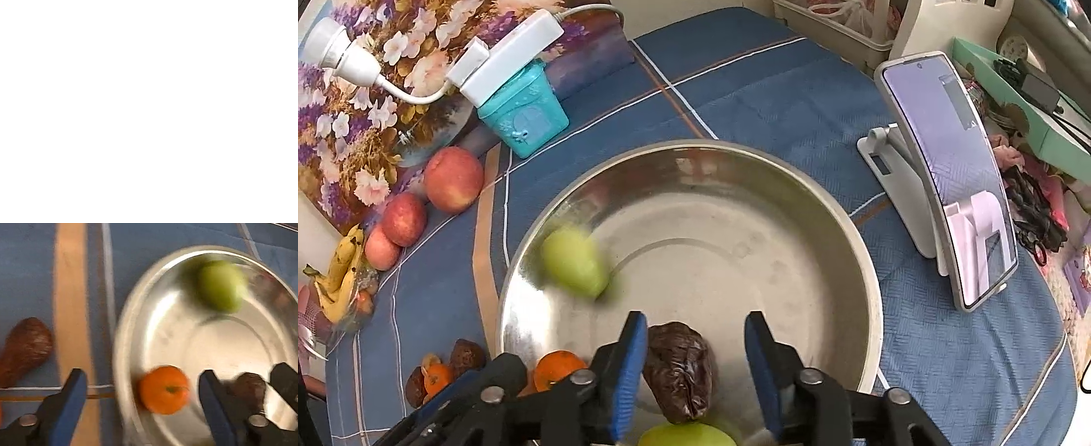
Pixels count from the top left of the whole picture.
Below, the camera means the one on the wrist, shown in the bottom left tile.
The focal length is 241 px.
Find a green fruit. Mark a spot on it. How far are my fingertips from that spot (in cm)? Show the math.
Where the fingertips would meet: at (139, 372), depth ≈ 13.1 cm
Green fruit: at (220, 287), depth ≈ 20.3 cm
Ahead = object depth - fingertip depth = 20.3 - 13.1 = 7.2 cm
Right of the fingertips ≈ 7.1 cm
Down from the fingertips ≈ -5.4 cm
Straight-line distance = √(ahead² + right² + down²) = √(7.2² + 7.1² + (-5.4)²) = 11.5 cm
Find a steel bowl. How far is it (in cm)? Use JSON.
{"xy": [160, 316], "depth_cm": 19.7}
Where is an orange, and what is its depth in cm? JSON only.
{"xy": [164, 394], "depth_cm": 15.1}
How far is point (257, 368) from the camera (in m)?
0.211
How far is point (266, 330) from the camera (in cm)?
23.2
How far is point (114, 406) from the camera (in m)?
0.162
